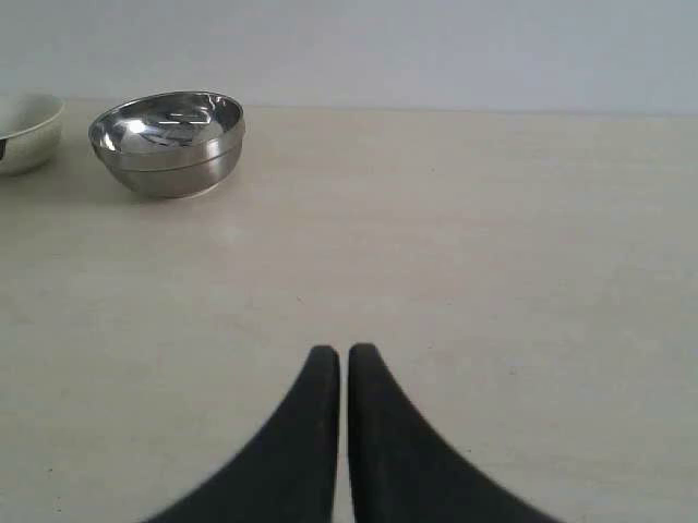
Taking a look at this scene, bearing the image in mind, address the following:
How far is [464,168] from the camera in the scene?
542 mm

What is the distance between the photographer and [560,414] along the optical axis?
30.6 cm

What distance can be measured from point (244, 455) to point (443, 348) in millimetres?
287

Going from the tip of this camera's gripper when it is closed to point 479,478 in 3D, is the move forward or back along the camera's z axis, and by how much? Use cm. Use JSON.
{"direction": "back", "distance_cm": 5.0}

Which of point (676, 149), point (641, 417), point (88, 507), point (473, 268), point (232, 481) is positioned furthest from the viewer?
point (676, 149)

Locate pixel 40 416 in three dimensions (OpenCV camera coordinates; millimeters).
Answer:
(-178, 104, 315)

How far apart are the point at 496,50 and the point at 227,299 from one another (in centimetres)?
42.3

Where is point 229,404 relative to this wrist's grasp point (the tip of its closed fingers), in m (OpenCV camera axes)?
(-0.069, 0.066, 0.198)

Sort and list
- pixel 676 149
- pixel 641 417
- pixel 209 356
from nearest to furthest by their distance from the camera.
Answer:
pixel 641 417 → pixel 209 356 → pixel 676 149

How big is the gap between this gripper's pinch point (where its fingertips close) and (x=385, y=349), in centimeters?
23.3

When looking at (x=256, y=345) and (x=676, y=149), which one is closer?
(x=256, y=345)

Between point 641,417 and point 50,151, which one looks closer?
point 641,417

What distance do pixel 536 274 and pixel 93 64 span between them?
605mm

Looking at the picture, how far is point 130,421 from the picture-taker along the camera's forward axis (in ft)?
1.022

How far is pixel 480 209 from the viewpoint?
18.83 inches

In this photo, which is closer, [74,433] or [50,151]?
[74,433]

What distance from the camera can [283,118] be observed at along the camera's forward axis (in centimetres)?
65.8

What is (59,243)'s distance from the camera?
456 mm

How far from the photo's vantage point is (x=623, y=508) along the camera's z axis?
0.861 ft

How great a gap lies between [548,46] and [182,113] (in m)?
0.402

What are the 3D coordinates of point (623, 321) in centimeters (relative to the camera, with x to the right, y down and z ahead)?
(18.4, 5.6, 36.2)

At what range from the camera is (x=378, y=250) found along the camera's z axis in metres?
0.435

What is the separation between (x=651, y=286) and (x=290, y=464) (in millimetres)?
391

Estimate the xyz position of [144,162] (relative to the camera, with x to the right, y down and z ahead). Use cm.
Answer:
(-17.3, -6.4, 46.1)

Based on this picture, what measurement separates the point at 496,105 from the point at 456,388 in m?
0.428

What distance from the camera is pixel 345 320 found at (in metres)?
0.371

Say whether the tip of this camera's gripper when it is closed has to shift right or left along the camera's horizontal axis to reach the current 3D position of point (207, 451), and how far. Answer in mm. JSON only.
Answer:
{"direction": "left", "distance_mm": 75}
